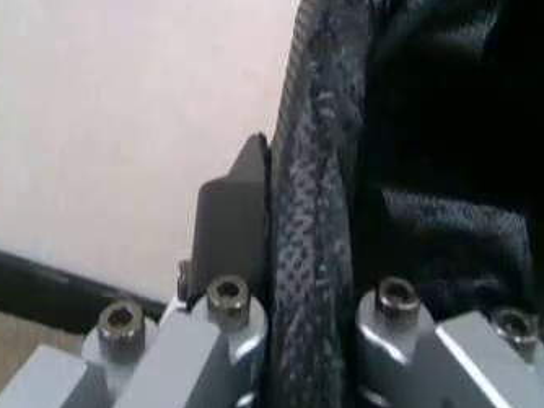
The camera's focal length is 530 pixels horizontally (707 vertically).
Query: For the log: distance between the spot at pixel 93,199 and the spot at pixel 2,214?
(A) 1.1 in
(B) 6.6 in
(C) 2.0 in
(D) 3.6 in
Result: D
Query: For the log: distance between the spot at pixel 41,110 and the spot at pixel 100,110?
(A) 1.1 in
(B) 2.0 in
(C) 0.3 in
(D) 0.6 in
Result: B
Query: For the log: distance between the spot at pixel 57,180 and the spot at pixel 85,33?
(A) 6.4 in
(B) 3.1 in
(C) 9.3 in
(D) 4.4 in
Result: D
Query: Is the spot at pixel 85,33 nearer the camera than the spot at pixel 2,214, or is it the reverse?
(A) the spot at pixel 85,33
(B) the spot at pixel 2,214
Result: A
